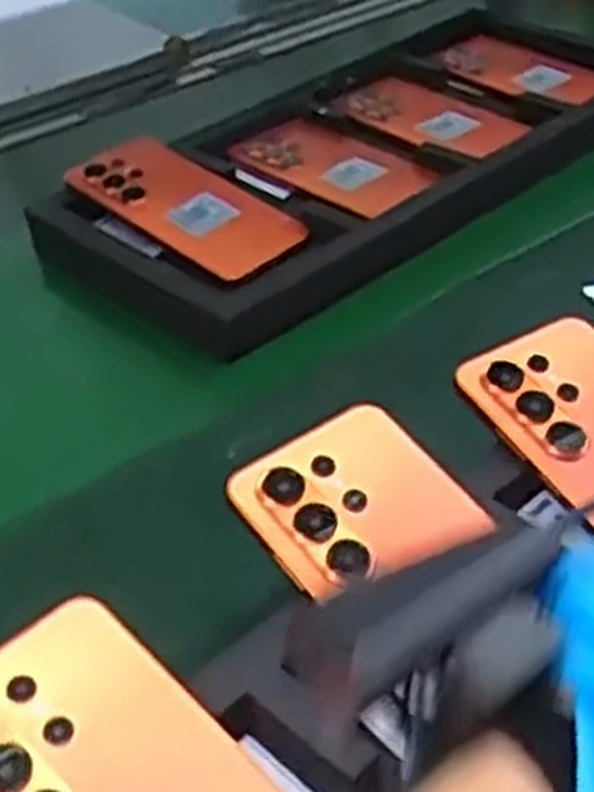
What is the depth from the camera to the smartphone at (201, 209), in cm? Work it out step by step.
Edges: (94, 155), (275, 261)
Actual size parallel to the image plane ≈ 14.0 cm
Size in pixels = √((275 − 94)² + (261 − 155)²) = 210 px
Focal length ≈ 1110 px
Depth = focal length × actual size / size in pixels = 1110 × 14.0 / 210 = 74.0 cm
